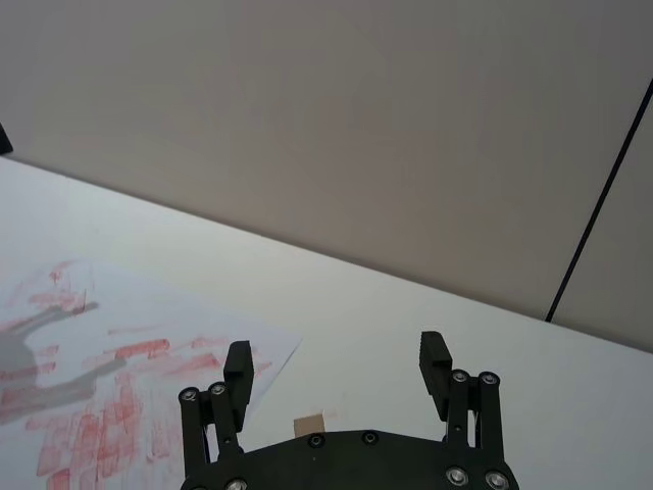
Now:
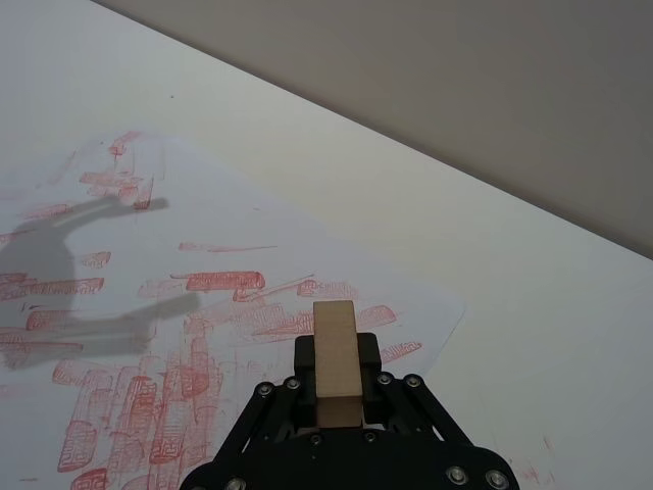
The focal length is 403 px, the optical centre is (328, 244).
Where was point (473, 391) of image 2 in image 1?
[304, 383]
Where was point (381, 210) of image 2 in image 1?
[249, 286]
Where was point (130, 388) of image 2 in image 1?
[80, 423]
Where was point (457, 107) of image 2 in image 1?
[295, 210]
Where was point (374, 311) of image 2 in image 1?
hidden
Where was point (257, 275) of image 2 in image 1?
[164, 340]
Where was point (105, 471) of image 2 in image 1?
[68, 469]
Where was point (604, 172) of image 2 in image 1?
[387, 237]
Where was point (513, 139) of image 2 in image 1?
[333, 225]
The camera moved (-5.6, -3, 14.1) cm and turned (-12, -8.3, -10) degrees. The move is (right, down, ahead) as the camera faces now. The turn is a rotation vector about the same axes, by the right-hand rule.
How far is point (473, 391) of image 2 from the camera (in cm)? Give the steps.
Same point in image 1: (304, 383)
Lens distortion: small
Corrected for the turn = (304, 383) rotated by (12, 8.3, 10) degrees = (347, 293)
Shift in x = 347 - 473 = -126 px
Pixels from centre = 347 - 328 = 19 px
Depth = (focal length × move right - pixels from centre × move ahead) / shift = (403 × (-5.6) - 19 × 14.1) / (-126) = (-2256.8 - 267.9) / (-126) = -2524.7 / (-126) = 20.0 cm
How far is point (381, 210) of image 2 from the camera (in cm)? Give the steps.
Same point in image 1: (249, 286)
Lens distortion: small
Corrected for the turn = (249, 286) rotated by (12, 8.3, 10) degrees = (309, 192)
Shift in x = 309 - 381 = -72 px
Pixels from centre = 309 - 328 = -19 px
Depth = (focal length × move right - pixels from centre × move ahead) / shift = (403 × (-5.6) - (-19) × 14.1) / (-72) = (-2256.8 - (-267.9)) / (-72) = -1988.9 / (-72) = 27.6 cm
